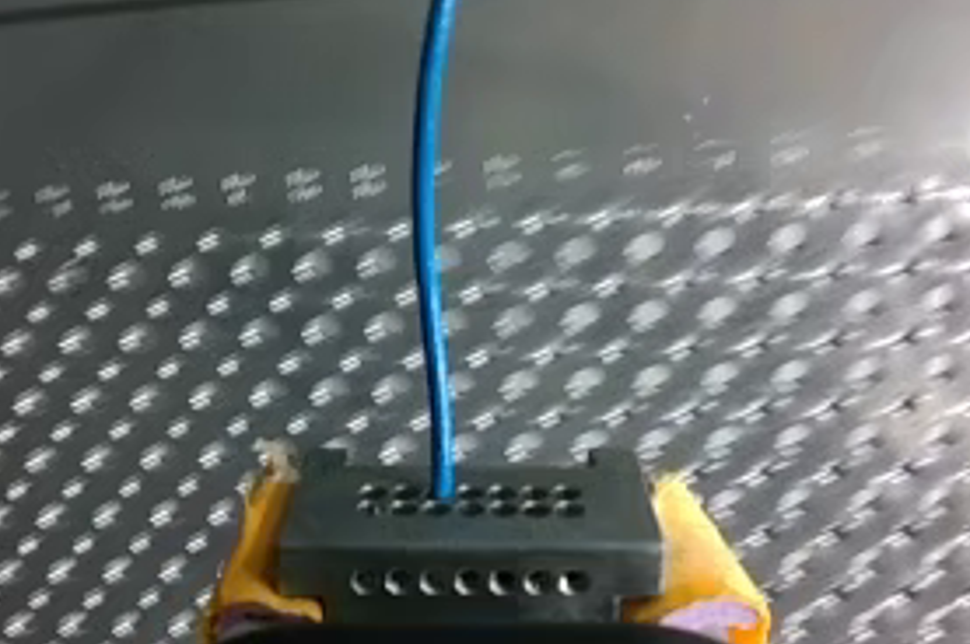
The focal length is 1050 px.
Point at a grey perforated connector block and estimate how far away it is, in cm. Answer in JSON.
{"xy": [527, 551], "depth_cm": 11.0}
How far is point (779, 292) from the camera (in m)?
0.302
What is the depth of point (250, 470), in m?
0.340
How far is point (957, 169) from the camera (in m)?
0.287
